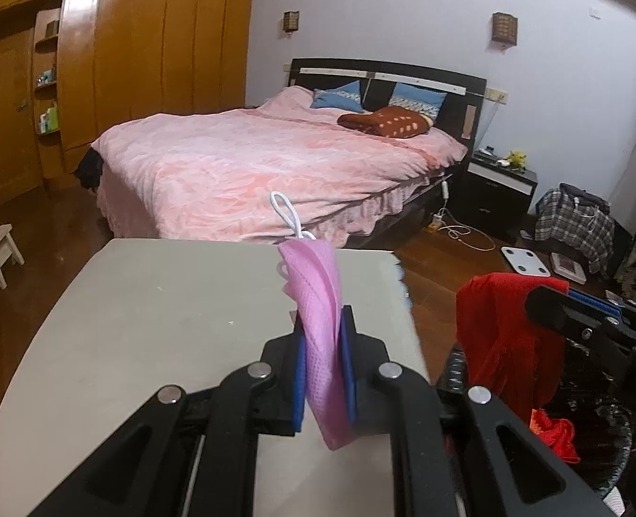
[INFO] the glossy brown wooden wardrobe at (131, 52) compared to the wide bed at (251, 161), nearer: wide bed
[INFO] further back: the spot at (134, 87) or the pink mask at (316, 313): spot at (134, 87)
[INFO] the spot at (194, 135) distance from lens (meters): 1.2
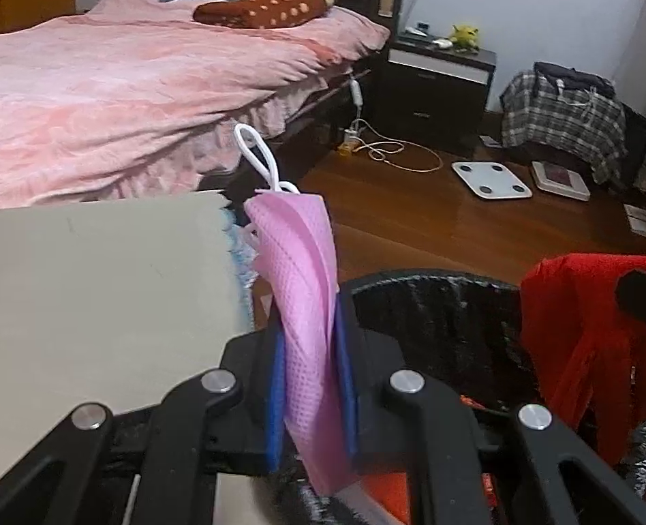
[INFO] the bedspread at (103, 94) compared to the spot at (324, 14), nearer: bedspread at (103, 94)
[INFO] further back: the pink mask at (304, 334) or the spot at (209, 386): pink mask at (304, 334)
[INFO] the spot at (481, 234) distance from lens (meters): 1.4
